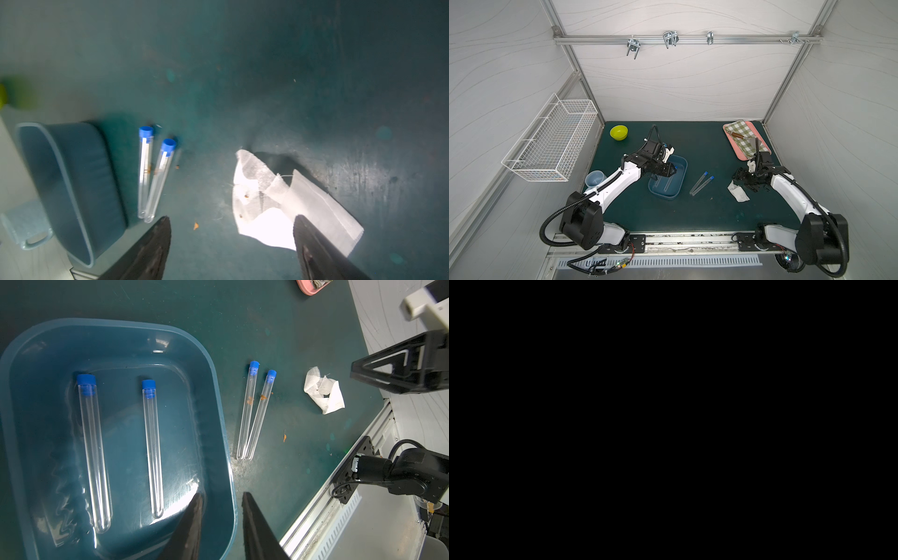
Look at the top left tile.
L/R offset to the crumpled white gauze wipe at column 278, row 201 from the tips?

Approximately 48 mm right.

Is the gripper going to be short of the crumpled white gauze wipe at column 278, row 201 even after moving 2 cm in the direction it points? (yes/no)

yes

